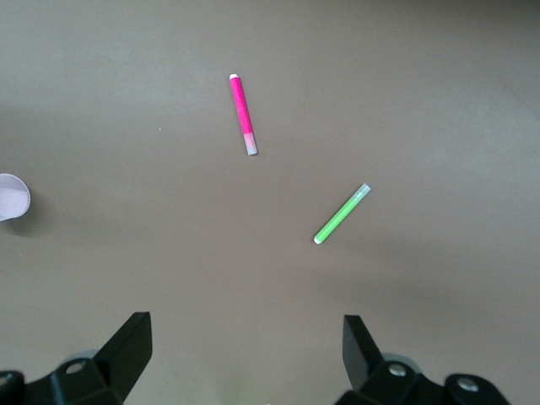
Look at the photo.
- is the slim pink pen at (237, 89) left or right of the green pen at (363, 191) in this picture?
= left
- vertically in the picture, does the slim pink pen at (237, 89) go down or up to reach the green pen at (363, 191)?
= down
